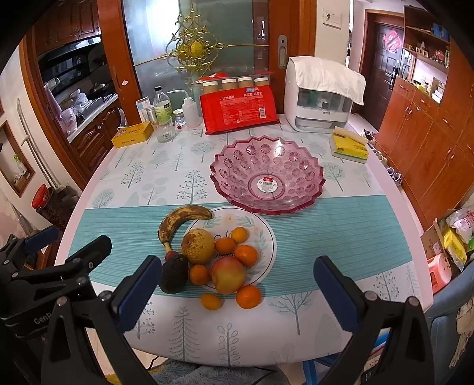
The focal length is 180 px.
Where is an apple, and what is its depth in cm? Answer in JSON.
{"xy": [228, 274], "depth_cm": 27.9}
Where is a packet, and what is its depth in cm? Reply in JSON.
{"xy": [238, 111], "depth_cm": 59.5}
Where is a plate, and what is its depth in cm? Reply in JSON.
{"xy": [267, 237], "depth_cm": 38.4}
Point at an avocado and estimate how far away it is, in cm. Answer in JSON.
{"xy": [174, 277], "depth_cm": 28.5}
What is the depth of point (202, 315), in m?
0.288
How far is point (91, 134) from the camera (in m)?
1.144
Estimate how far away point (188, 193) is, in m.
0.472
